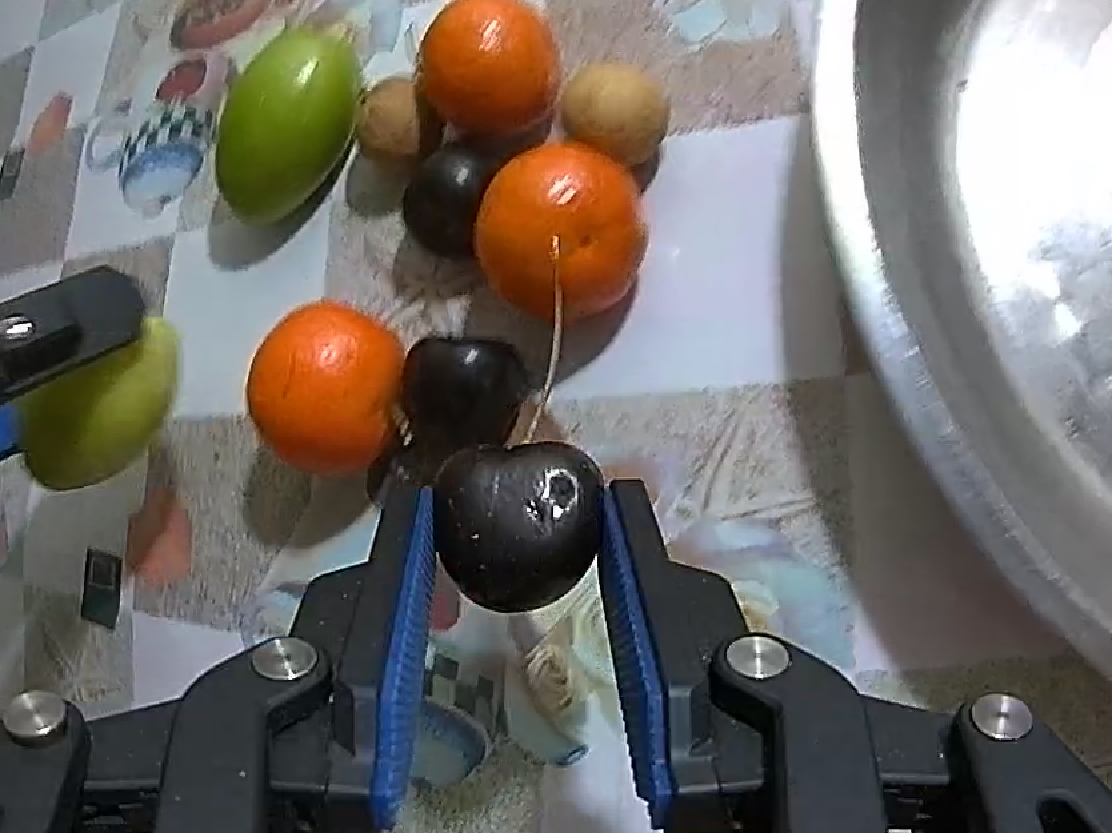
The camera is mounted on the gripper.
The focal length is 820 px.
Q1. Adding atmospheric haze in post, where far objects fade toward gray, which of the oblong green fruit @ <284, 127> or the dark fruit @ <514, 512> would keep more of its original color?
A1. the dark fruit

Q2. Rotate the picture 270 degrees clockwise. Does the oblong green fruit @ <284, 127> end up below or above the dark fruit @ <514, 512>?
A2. below

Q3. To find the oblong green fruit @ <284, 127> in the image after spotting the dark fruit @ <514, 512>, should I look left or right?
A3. left

